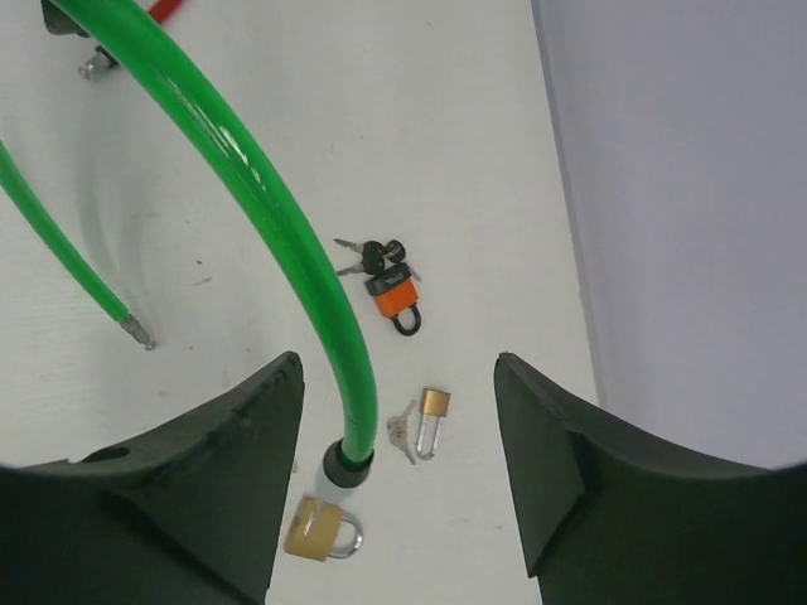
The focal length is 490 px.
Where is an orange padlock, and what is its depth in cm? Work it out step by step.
Position in the image: (394, 293)
Edge pixels: (380, 313), (416, 291)
Span in pixels = √((416 − 380)² + (313 − 291)²) = 42 px
True span ≈ 4.3 cm
Distance from the camera = focal length × true span / span in pixels = 490 × 4.3 / 42 = 50.2 cm
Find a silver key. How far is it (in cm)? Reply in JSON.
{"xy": [399, 422], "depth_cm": 50.3}
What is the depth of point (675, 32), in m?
0.535
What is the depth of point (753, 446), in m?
0.536
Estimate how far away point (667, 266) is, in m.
0.585
